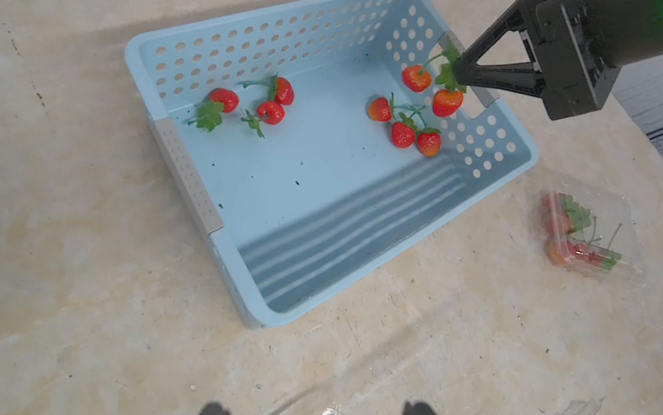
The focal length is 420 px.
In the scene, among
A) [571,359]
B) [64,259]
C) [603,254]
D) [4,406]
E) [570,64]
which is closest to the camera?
[570,64]

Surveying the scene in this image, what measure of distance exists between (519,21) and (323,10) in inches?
7.03

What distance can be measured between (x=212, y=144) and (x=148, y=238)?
0.091m

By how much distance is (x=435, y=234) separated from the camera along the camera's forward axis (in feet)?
1.358

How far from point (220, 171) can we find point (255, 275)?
3.40 inches

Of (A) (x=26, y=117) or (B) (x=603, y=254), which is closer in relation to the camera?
(A) (x=26, y=117)

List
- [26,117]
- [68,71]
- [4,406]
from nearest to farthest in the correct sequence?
1. [4,406]
2. [26,117]
3. [68,71]

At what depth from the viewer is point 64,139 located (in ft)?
1.022

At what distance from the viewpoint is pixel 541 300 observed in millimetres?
434

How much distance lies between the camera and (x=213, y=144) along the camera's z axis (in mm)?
353

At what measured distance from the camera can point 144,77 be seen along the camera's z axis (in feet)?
0.877

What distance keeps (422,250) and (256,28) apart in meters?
0.236

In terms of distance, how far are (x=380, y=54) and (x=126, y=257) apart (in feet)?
1.059

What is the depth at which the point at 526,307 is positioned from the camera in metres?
0.425

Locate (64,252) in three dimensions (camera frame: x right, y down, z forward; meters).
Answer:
(-0.188, 0.029, 0.286)

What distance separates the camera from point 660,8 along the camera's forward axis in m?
0.203

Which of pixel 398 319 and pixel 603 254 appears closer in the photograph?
pixel 398 319

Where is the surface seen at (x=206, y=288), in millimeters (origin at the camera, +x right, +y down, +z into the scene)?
(-94, 56, 314)

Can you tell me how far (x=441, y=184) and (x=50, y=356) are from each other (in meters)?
0.353

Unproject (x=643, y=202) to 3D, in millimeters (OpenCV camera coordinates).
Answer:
(390, -9, 563)

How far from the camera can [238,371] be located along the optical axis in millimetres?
303

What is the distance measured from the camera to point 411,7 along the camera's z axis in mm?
410

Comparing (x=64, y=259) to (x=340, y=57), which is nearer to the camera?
(x=64, y=259)
